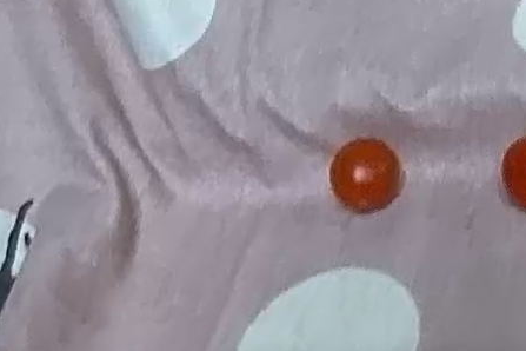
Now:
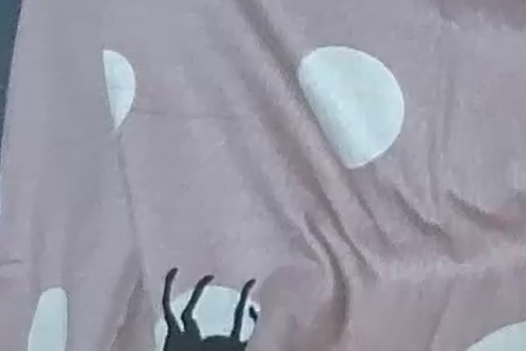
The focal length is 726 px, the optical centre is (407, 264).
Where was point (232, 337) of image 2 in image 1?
[2, 270]
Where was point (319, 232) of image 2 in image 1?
[106, 143]
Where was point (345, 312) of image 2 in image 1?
[131, 242]
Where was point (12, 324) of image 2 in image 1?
out of view
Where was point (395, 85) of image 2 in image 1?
out of view
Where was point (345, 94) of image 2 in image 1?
out of view
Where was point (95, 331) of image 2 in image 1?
out of view
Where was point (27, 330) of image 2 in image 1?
out of view
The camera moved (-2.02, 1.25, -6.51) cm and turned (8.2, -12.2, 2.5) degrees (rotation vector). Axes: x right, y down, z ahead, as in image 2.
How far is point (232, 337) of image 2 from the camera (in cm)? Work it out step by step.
Match in image 1: (2, 270)
Lens distortion: too large to triangulate
Depth ~ 38.0 cm
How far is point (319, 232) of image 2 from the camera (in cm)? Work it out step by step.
Match in image 1: (106, 143)
Lens distortion: too large to triangulate
Depth ~ 39.0 cm
